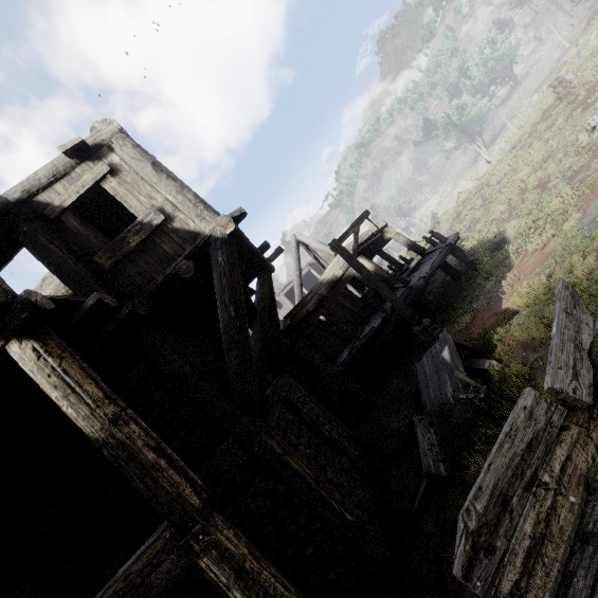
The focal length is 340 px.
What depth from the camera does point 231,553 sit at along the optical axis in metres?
3.10

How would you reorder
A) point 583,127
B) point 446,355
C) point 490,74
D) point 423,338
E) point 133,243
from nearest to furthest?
point 133,243
point 446,355
point 423,338
point 583,127
point 490,74

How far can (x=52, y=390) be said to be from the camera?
3.35 m

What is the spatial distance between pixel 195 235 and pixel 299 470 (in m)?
4.20

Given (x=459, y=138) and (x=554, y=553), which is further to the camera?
(x=459, y=138)

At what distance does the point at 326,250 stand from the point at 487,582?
1535 centimetres

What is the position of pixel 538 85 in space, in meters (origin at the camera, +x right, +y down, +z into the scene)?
(36.69, -32.79, 51.73)

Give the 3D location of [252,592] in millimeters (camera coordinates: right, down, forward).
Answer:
(-414, 2616, 3009)

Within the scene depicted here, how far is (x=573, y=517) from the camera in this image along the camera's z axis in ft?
7.54

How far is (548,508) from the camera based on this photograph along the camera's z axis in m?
2.34

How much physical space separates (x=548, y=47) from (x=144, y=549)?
4141 inches

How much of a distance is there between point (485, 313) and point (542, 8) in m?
85.0

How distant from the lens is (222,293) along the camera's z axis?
18.6ft

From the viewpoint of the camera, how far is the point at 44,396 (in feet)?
17.2

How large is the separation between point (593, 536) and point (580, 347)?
1512 millimetres

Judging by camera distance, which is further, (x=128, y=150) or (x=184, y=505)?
(x=128, y=150)

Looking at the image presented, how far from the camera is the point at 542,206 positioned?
38.7 ft

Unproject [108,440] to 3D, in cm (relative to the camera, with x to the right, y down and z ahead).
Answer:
(-182, 136, 325)

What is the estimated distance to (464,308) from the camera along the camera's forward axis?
11348mm

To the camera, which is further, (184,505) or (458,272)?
(458,272)

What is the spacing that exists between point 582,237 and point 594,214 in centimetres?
114

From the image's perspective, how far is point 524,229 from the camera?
12082mm

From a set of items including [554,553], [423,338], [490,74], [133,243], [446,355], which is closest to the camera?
[554,553]
